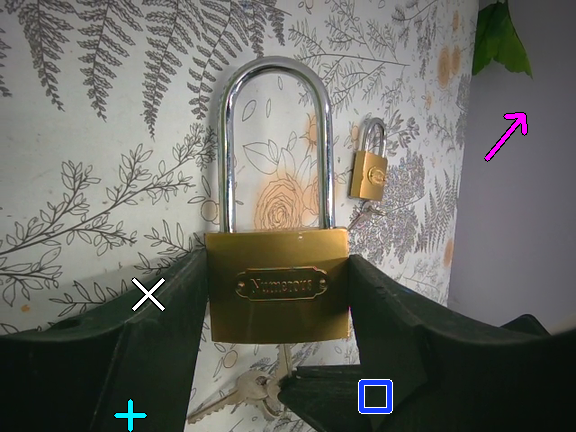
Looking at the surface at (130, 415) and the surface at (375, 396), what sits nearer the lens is the surface at (130, 415).
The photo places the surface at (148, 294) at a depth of 9.6 cm.
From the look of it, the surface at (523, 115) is 43.7 cm from the camera.
